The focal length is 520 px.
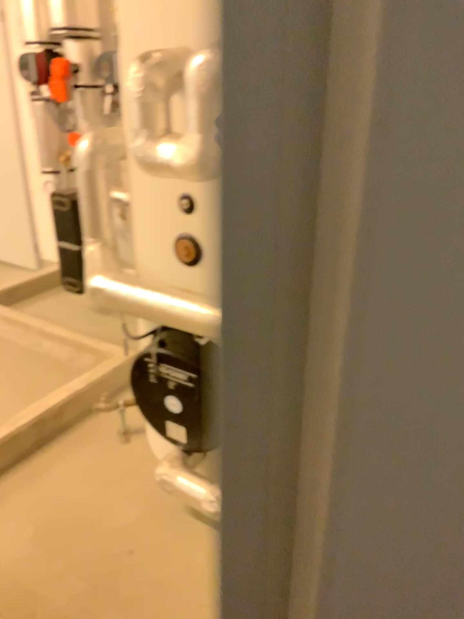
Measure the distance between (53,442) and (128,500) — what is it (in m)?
0.48

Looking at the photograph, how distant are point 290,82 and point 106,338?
2.87 meters

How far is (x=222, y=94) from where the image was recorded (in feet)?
3.45

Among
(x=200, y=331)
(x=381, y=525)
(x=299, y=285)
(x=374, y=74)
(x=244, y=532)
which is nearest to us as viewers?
(x=374, y=74)

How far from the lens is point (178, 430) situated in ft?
5.71

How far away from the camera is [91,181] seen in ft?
5.70

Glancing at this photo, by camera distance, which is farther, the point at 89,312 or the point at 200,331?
the point at 89,312

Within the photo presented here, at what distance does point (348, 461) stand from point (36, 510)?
1.92 m

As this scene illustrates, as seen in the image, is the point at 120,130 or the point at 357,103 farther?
the point at 120,130

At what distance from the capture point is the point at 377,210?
11 centimetres

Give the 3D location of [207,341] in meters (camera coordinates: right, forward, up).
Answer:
(-0.07, 1.58, -0.12)

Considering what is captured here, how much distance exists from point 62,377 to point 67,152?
1229 mm

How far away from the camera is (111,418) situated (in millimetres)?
2270

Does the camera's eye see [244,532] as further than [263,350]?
Yes

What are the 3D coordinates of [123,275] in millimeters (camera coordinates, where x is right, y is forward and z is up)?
(-329, 1591, 83)

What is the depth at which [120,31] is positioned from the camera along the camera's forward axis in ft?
5.10

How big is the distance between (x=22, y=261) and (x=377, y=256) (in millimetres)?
4097

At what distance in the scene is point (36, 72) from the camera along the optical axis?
292 cm

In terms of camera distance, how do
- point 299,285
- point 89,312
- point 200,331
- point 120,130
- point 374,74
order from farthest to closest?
point 89,312 > point 120,130 > point 200,331 > point 299,285 > point 374,74

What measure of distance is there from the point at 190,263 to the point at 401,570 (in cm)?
145

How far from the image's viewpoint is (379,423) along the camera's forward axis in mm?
132

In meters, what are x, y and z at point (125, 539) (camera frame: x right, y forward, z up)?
(-0.34, 1.69, -0.76)

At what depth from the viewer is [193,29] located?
1307 mm
